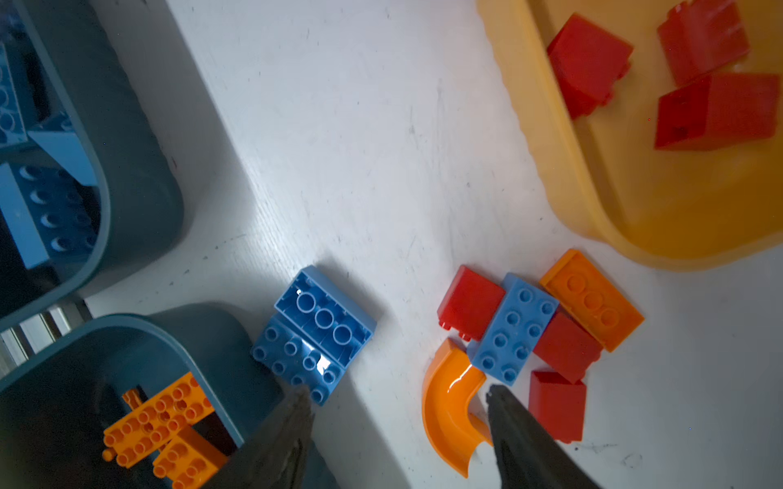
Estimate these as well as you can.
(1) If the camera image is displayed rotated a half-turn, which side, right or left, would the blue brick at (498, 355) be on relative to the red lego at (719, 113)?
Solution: right
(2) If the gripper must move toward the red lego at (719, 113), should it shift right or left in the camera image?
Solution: right
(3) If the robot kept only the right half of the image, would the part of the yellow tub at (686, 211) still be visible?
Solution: yes
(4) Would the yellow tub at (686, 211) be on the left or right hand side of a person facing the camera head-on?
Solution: left
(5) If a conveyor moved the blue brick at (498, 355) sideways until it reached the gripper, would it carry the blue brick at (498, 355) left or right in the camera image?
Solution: left
